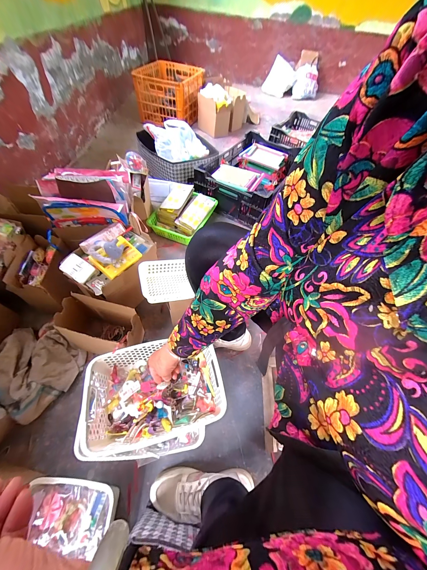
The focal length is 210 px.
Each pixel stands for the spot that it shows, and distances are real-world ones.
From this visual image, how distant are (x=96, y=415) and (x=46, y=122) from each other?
4.979ft

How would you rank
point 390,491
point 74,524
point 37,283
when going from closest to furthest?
1. point 390,491
2. point 74,524
3. point 37,283

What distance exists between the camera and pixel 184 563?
0.138 metres

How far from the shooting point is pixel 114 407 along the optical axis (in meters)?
0.506

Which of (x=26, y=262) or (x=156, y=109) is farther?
(x=156, y=109)

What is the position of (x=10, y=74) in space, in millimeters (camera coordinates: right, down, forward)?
(-909, -942, 939)

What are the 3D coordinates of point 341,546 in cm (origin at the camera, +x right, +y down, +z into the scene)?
(9.3, 18.9, 15.2)

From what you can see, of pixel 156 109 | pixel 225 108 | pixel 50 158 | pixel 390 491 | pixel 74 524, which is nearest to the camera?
pixel 390 491

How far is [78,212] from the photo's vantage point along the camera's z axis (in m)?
0.638

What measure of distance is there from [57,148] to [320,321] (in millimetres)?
1680

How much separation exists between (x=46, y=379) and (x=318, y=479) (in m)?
0.689

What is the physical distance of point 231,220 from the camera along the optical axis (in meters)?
1.125

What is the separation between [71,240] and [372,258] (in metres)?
0.847

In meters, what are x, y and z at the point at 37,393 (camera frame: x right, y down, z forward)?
(-0.476, 0.293, 0.567)

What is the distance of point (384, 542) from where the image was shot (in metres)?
0.167

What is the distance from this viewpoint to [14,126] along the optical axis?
94.8 cm

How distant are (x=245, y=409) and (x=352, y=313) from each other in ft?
1.887

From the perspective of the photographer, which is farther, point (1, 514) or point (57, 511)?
point (57, 511)

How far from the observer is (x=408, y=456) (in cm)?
13.1

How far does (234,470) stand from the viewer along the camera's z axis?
0.527m

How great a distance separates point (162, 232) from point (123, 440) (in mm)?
777

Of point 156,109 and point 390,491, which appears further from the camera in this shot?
point 156,109

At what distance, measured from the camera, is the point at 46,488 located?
0.444m
